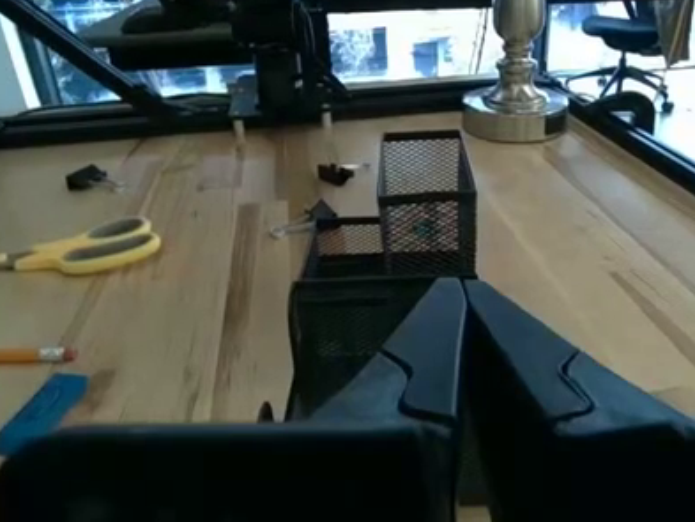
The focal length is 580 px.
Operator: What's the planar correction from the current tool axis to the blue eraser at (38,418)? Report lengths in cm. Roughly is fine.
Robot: Left 21 centimeters and down 15 centimeters
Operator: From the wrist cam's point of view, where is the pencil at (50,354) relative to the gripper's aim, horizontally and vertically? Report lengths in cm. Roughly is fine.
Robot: Left 23 centimeters and down 15 centimeters
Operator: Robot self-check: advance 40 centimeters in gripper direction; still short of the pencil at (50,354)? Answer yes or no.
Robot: No
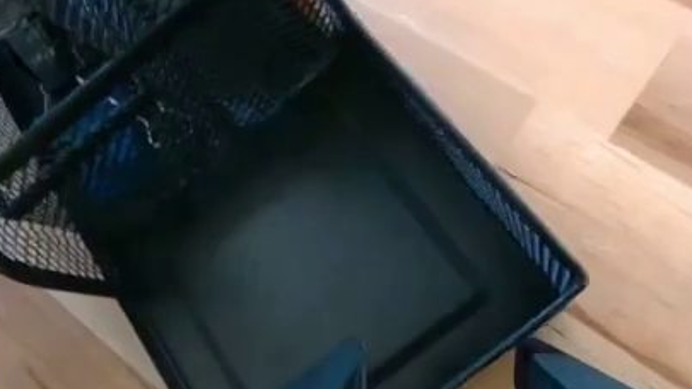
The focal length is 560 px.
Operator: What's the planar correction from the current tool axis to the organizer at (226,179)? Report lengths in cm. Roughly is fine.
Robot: Left 6 centimeters and up 2 centimeters
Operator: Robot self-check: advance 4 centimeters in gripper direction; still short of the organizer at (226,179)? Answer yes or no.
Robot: Yes
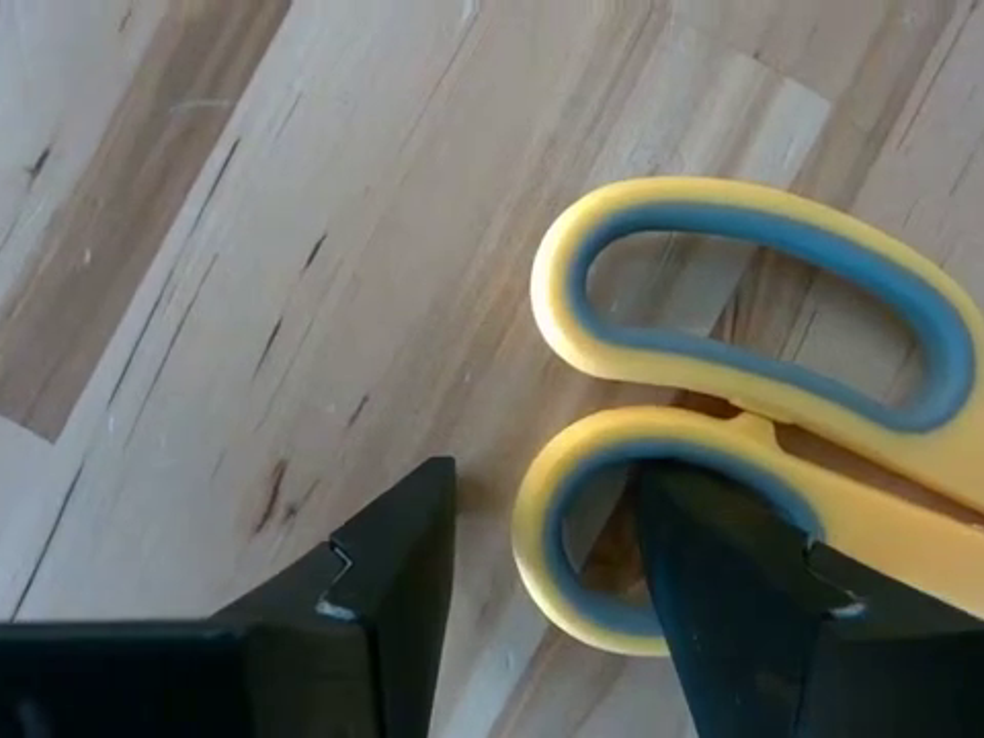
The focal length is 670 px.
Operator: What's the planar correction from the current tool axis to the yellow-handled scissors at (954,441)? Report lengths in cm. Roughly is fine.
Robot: Right 6 centimeters and up 1 centimeter
